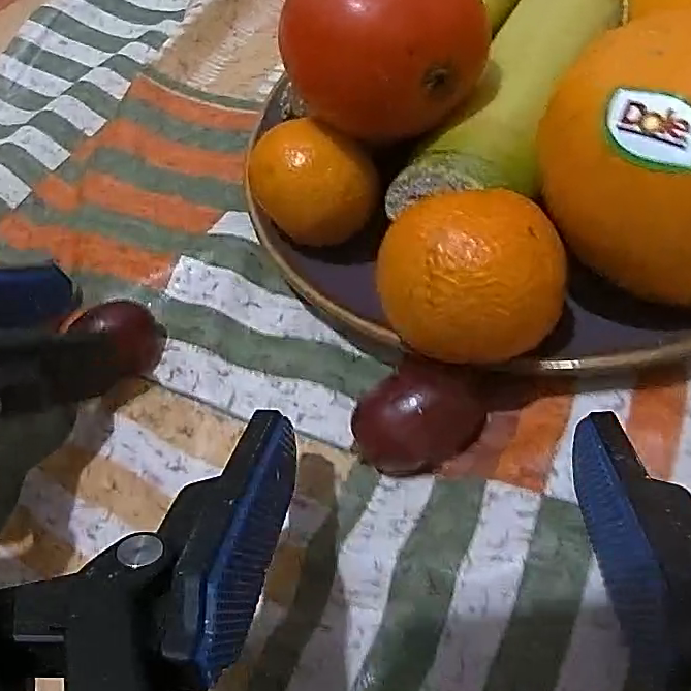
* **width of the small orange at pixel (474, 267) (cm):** 4
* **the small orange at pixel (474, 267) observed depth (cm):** 11
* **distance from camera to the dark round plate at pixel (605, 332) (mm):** 129
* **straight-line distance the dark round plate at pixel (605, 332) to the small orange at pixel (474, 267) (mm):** 35
